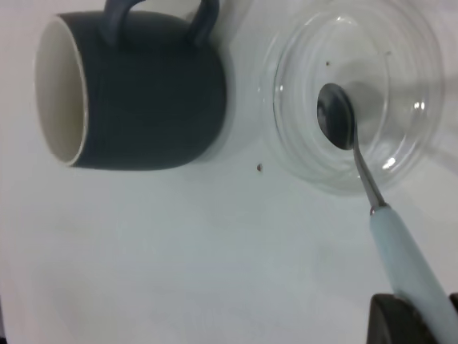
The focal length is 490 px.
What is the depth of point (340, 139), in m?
0.21
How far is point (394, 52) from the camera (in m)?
0.20
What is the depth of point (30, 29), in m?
0.53
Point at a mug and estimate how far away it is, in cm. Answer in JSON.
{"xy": [131, 83], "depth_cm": 24.4}
